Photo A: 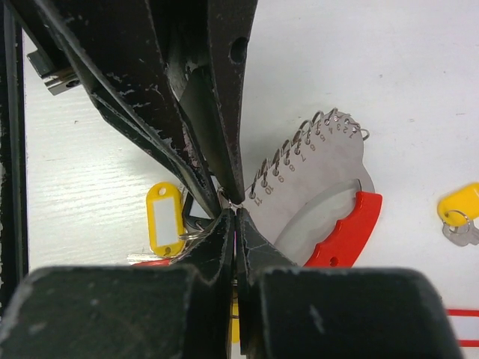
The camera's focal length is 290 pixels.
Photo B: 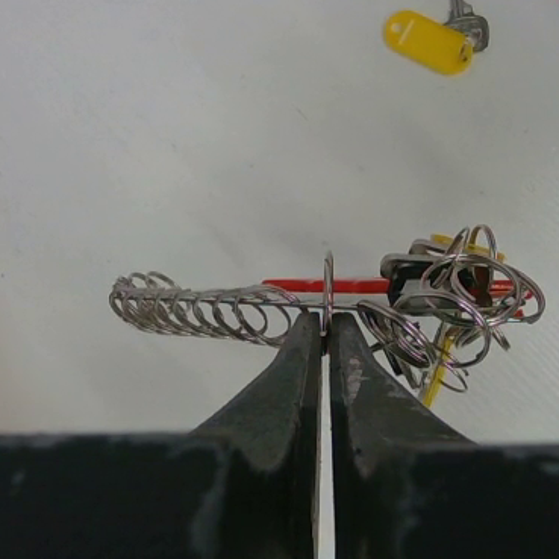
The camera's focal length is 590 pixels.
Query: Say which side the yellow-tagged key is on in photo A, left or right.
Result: Left.
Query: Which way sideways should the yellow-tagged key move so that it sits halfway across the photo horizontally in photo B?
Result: Left.
